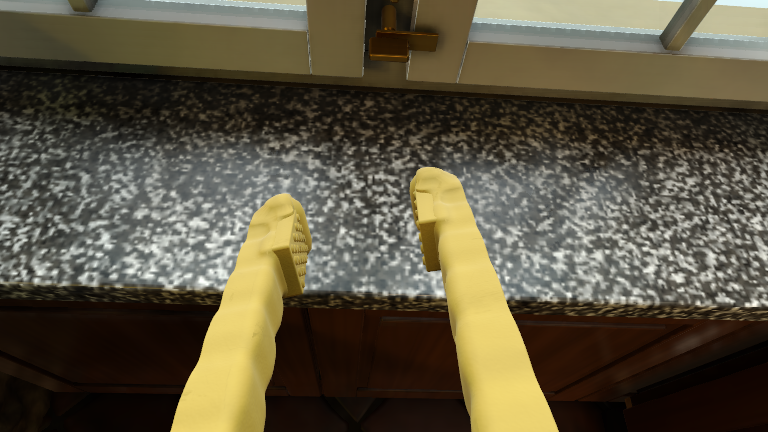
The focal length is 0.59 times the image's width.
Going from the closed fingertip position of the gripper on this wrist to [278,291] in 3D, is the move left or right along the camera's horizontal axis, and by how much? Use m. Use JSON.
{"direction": "left", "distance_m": 0.021}

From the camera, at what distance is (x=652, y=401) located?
71.2 cm

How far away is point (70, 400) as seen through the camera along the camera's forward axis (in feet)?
2.925

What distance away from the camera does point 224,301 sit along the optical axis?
117 millimetres

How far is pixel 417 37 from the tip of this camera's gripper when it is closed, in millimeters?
288

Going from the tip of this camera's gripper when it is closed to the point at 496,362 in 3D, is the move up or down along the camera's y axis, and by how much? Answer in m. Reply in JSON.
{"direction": "down", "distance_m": 0.026}

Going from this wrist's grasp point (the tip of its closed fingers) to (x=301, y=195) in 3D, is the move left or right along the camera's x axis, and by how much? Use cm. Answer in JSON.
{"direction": "left", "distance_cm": 7.0}

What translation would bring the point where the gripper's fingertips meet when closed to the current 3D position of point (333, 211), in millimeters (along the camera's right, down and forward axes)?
(-38, -4, 258)

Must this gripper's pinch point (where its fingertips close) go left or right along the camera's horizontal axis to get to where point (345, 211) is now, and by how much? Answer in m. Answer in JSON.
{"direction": "left", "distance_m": 0.027}

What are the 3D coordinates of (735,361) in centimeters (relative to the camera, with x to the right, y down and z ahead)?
(45.1, 18.7, 58.7)

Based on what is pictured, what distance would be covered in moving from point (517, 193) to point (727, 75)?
0.242 metres

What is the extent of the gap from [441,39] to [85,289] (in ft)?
1.241

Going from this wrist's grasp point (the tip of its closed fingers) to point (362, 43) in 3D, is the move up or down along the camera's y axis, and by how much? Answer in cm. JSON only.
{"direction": "up", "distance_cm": 16.1}

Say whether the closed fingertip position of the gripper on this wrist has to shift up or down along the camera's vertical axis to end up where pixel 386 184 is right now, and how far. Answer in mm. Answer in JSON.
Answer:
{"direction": "up", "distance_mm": 31}

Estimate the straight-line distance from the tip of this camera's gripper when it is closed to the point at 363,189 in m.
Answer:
0.275

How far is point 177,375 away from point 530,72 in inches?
26.68

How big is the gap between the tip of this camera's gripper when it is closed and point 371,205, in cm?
26.5

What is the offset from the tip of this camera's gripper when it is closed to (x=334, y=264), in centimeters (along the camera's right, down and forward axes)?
(-3.4, 4.3, 22.9)

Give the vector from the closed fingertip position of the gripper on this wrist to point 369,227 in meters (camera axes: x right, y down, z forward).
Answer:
(-0.004, 0.011, 0.252)

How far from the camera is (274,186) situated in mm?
441
